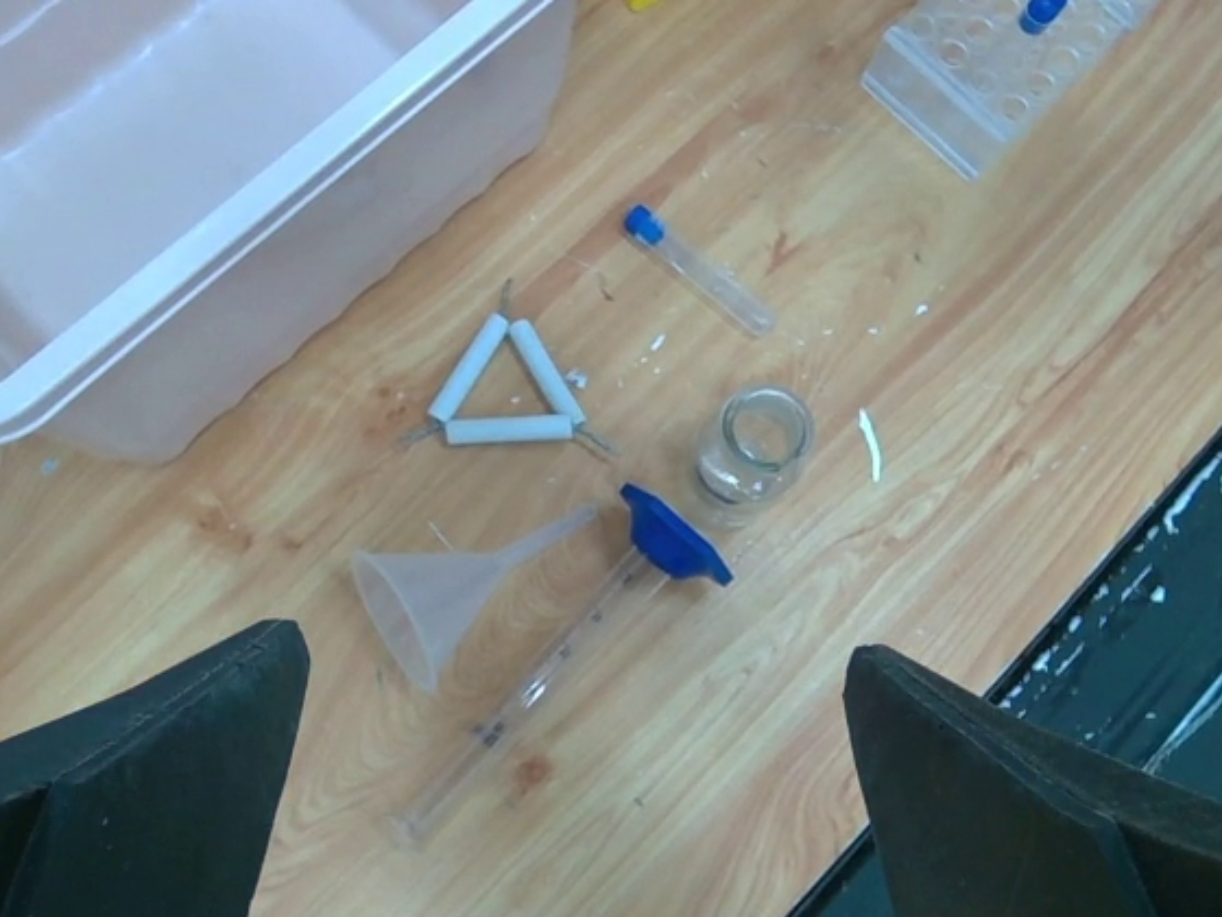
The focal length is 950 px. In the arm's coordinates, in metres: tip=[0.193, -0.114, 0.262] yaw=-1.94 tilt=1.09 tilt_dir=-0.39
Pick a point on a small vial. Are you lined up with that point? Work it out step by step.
Small vial: at (697, 267)
Spot straight below the gripper: (557, 705)
Gap right in the image ~ 0.059 m
Gap up in the image ~ 0.201 m
Image right, in the arm's axes = (cos(yaw), sin(yaw)) = (cos(-1.94), sin(-1.94)) = (-0.361, -0.933)
Image up, in the arm's axes = (-sin(yaw), cos(yaw)) = (0.933, -0.361)
Move = gap right * image right + gap up * image up = 0.059 * (-0.361, -0.933) + 0.201 * (0.933, -0.361) = (0.166, -0.128) m
Target = tip + move = (0.193, -0.114) + (0.166, -0.128) = (0.359, -0.242) m
Length of the move = sqrt(0.166**2 + (-0.128)**2) = 0.210 m
Lined up (within 0.02 m)? 0.210 >= 0.02, so no
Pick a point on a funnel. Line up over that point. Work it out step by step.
Funnel: at (426, 590)
Spot straight below the gripper: (557, 705)
Gap right in the image ~ -0.054 m
Gap up in the image ~ 0.043 m
Image right, in the arm's axes = (cos(yaw), sin(yaw)) = (cos(-1.94), sin(-1.94)) = (-0.361, -0.933)
Image up, in the arm's axes = (-sin(yaw), cos(yaw)) = (0.933, -0.361)
Move = gap right * image right + gap up * image up = -0.054 * (-0.361, -0.933) + 0.043 * (0.933, -0.361) = (0.060, 0.035) m
Target = tip + move = (0.193, -0.114) + (0.060, 0.035) = (0.253, -0.079) m
Length of the move = sqrt(0.060**2 + 0.035**2) = 0.069 m
Lined up already (within 0.02 m)? 0.069 >= 0.02, so no
